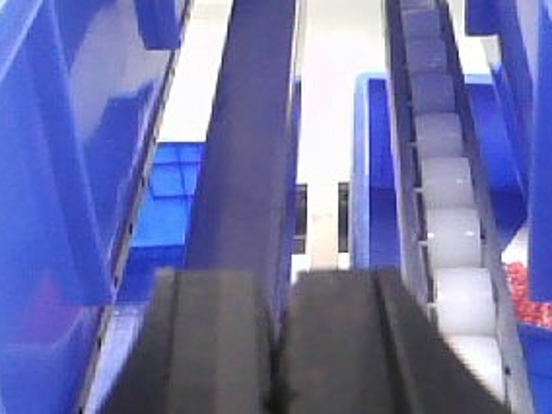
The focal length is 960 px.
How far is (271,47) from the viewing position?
1.651 ft

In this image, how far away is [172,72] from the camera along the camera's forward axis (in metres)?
0.505

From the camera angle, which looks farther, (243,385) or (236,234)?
(236,234)

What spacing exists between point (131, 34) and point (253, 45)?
96 millimetres

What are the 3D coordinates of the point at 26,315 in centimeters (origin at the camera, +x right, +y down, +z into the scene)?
(-7.2, 3.1, 28.5)

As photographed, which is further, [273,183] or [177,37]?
[177,37]

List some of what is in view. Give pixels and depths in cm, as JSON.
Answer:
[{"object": "dark rail", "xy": [251, 88], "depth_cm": 47.4}]

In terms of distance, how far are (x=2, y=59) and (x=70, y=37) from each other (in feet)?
0.307

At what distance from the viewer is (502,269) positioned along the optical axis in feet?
1.265

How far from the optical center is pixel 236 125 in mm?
448

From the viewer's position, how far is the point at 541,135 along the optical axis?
11.49 inches

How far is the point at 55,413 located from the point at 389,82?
0.258 m

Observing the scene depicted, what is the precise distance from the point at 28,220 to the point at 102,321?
0.302 ft

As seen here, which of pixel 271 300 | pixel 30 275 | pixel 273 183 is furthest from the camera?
pixel 273 183

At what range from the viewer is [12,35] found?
234 mm

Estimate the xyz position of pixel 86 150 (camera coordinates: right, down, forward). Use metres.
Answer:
(-0.068, -0.020, 0.345)

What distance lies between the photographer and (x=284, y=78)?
47.7 cm

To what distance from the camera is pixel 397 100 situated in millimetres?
483
